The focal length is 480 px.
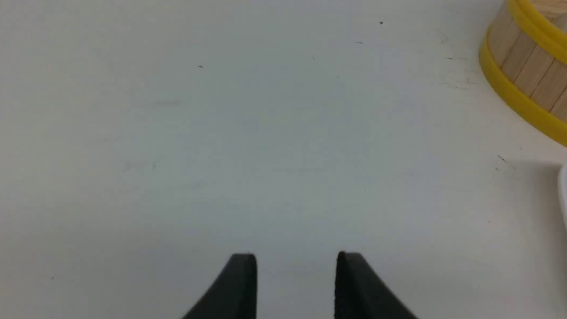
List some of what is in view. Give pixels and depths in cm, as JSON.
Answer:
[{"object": "steamer", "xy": [543, 85], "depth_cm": 35.6}]

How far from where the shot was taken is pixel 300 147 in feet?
1.017

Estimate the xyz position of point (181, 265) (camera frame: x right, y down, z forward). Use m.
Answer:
(-0.050, 0.052, 0.237)

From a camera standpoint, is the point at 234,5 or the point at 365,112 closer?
the point at 365,112

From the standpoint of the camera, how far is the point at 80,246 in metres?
0.235

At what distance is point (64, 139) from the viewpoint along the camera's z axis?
0.282 meters

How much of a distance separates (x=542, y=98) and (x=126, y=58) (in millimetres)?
304

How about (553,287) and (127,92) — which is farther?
(127,92)

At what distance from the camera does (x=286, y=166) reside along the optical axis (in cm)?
29.6

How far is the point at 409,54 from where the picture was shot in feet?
1.358

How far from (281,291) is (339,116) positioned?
146mm

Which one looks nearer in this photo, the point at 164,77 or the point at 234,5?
the point at 164,77

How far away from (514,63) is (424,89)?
70 mm

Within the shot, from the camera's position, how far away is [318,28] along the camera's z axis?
0.419m

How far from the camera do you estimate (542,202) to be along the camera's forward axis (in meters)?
0.312

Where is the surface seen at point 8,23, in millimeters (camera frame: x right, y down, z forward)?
(-200, -99, 351)

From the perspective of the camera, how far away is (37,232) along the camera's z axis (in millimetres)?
237

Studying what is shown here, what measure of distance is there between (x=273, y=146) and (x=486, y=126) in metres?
0.166
